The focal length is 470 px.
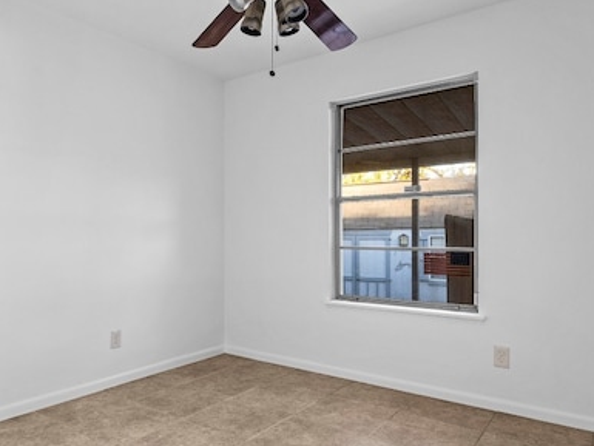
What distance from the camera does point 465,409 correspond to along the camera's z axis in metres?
3.06

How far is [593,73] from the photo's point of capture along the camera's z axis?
112 inches

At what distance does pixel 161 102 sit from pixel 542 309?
305 centimetres

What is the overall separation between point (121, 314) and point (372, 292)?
1927 millimetres

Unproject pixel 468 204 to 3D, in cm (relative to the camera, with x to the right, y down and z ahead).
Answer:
(115, -12, 336)

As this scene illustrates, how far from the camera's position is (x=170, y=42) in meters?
3.51

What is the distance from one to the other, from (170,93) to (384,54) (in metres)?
1.70

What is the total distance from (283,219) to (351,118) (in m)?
0.99

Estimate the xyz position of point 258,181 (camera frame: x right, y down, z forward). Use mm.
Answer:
(-358, -365, 4132)

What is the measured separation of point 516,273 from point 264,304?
1965 millimetres

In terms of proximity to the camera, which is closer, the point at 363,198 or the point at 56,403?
the point at 56,403

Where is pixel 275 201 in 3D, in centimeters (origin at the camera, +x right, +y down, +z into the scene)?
(-20, -18, 404)

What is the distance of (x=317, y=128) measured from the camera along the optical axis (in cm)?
386

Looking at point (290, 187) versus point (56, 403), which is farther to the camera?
point (290, 187)

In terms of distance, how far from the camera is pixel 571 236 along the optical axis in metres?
2.88

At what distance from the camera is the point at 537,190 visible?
299 centimetres

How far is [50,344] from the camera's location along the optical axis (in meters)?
2.87

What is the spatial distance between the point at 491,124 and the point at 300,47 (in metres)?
1.50

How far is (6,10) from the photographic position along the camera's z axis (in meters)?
2.70

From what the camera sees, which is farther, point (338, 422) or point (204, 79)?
point (204, 79)

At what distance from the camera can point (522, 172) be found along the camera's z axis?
3.04 metres
